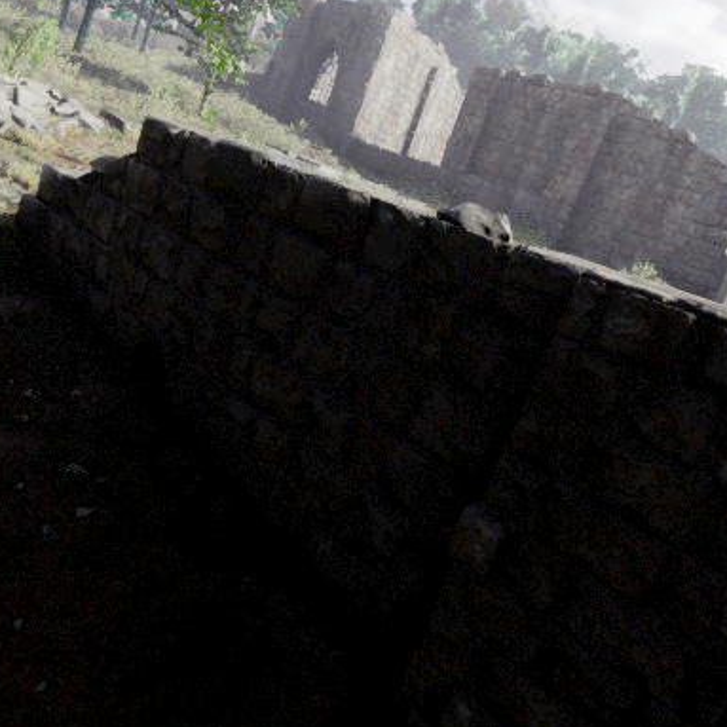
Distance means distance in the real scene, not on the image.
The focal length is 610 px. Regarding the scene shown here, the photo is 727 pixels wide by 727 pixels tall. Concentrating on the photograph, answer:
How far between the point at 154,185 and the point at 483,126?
2206 centimetres

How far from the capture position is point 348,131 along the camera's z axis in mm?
28004

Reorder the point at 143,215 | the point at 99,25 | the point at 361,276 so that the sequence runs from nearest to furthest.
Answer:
1. the point at 361,276
2. the point at 143,215
3. the point at 99,25

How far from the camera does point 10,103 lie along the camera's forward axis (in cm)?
1134

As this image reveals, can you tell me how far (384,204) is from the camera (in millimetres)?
4103

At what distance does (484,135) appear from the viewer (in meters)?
25.1

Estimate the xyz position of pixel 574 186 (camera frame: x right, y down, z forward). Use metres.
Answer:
(7.85, -6.67, 22.62)

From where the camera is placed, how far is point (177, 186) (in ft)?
18.0

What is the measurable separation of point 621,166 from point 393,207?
2106cm

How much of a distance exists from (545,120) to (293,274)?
22.3 metres

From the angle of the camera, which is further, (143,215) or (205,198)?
(143,215)

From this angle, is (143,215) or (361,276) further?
(143,215)

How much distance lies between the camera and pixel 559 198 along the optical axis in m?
23.0

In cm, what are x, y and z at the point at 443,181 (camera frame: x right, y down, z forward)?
(341, -796, 2602)

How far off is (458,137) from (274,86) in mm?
10739

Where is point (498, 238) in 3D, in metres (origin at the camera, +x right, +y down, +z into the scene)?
(0.85, -0.81, 3.86)

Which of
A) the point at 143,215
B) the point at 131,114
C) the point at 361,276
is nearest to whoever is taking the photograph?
the point at 361,276

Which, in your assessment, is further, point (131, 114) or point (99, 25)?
point (99, 25)

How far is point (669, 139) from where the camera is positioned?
2103 cm

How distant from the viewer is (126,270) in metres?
6.00

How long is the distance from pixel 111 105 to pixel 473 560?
16.4m

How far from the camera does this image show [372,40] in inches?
1064

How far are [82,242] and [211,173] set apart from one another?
224 centimetres
